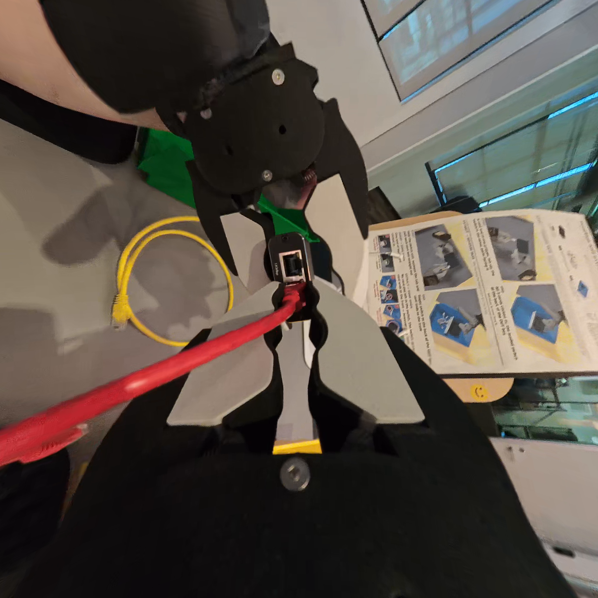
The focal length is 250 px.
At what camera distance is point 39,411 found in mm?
225

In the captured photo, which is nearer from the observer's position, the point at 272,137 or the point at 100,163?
the point at 272,137

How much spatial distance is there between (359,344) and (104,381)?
0.975 ft

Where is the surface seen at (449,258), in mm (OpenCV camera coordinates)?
(274, -75, 457)

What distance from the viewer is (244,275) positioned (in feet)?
0.554

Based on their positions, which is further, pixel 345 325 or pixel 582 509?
pixel 582 509

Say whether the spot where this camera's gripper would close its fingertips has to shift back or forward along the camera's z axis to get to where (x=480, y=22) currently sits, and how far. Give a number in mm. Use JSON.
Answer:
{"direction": "forward", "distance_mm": 2145}

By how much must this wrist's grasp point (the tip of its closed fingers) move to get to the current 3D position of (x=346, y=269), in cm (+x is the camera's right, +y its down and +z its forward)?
(3.2, -1.2, 1.4)

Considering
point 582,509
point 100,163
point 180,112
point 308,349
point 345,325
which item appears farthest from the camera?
point 582,509

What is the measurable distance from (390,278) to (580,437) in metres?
4.198

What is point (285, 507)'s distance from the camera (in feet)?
0.150

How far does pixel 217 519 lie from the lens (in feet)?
0.145

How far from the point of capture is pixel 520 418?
127.65 inches

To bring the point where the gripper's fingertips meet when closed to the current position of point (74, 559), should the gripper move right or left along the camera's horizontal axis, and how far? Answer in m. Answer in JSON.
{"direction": "left", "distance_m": 0.036}

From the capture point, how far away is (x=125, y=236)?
312 mm

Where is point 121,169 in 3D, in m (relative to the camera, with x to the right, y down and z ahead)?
(-0.229, -0.167, 0.325)

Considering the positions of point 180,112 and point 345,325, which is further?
point 180,112

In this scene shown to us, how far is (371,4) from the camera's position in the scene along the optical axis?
213.4 centimetres

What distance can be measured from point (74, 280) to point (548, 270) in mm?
675

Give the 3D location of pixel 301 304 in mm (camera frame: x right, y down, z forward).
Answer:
(1, 3, 130)

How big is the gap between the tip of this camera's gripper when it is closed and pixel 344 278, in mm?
36

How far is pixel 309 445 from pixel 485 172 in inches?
205.13

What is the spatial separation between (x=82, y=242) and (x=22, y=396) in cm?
15.8

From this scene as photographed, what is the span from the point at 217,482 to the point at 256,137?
5.68 inches

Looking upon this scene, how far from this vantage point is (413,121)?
2988 mm

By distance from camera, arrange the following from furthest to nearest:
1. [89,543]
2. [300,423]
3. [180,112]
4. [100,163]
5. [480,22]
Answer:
[480,22] → [300,423] → [100,163] → [180,112] → [89,543]

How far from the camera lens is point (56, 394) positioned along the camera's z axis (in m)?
0.235
